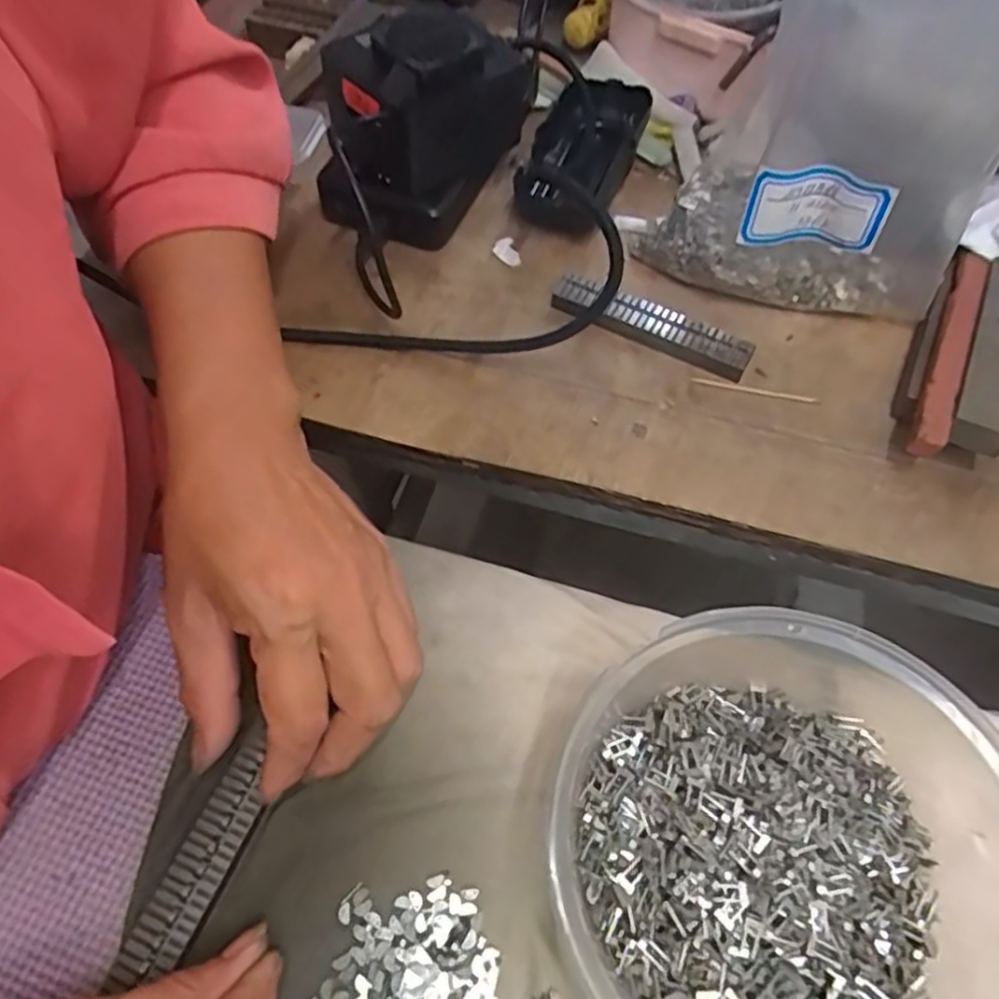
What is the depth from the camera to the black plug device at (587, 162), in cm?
40.8
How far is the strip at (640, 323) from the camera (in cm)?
34.7
